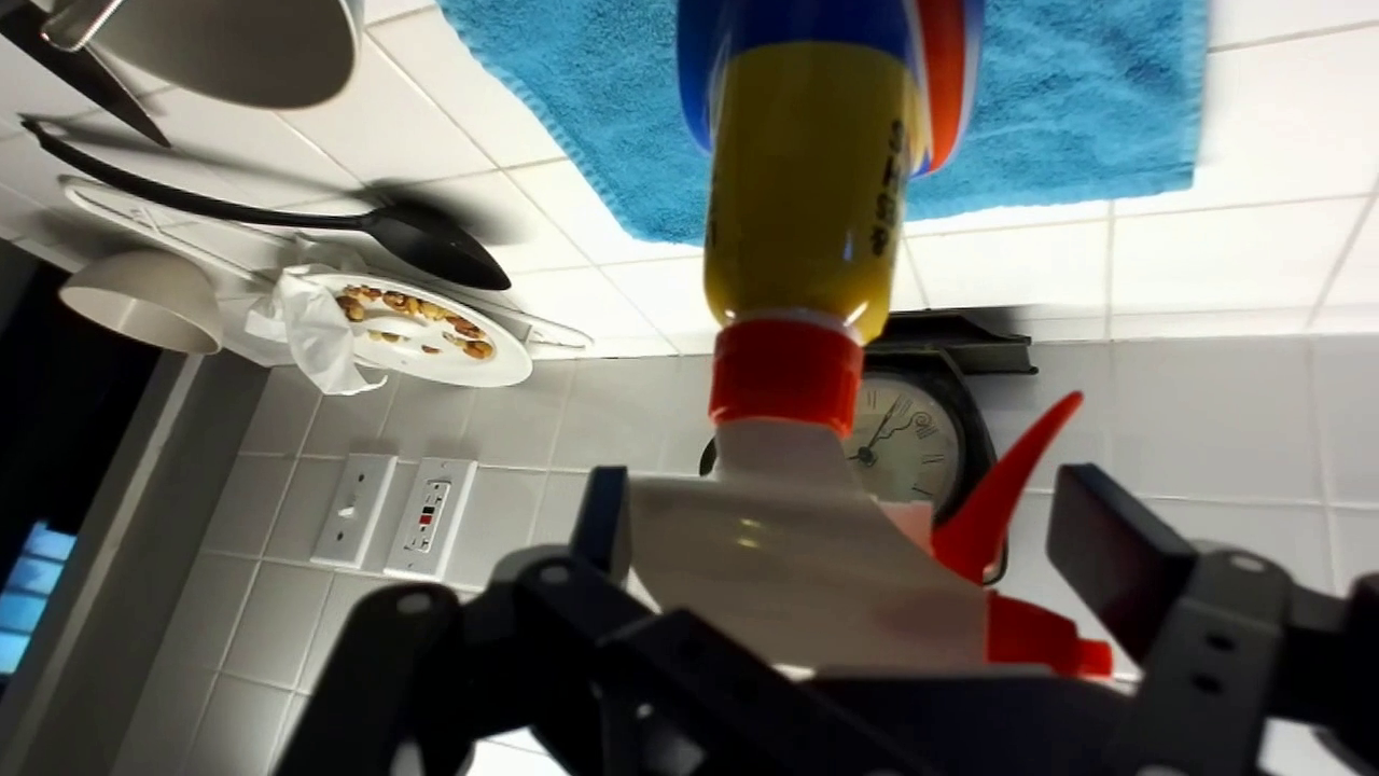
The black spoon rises 30 millimeters from the counter.
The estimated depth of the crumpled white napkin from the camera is 672 millimeters.
